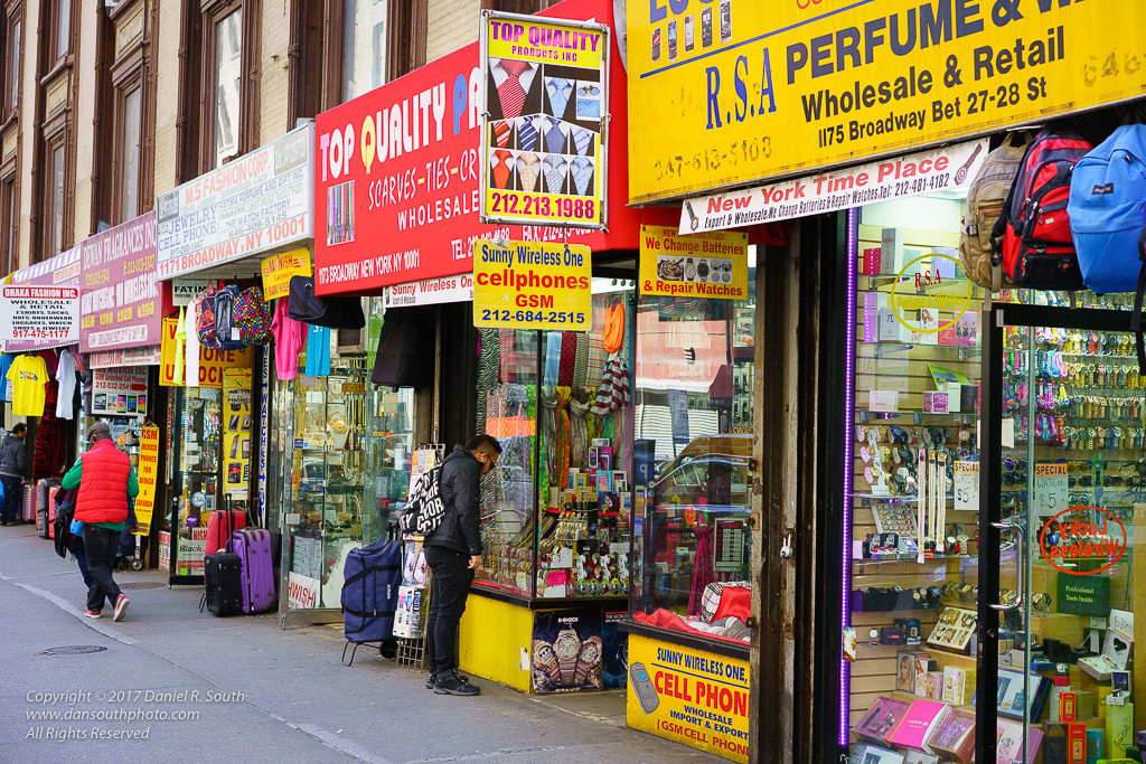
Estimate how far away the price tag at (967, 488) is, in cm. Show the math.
Edges: (966, 460), (966, 510)
Real size ~ 25.0 cm
Apparent size = 510 - 460 = 50 px
Focal length ~ 1180 px
Distance from the camera = focal length * real size / apparent size = 1180 * 25.0 / 50 = 590.0 cm
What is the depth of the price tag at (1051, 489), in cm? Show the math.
Edges: (1051, 462), (1051, 515)
Real size ~ 26.2 cm
Apparent size = 515 - 462 = 53 px
Distance from the camera = focal length * real size / apparent size = 1180 * 26.2 / 53 = 583.3 cm
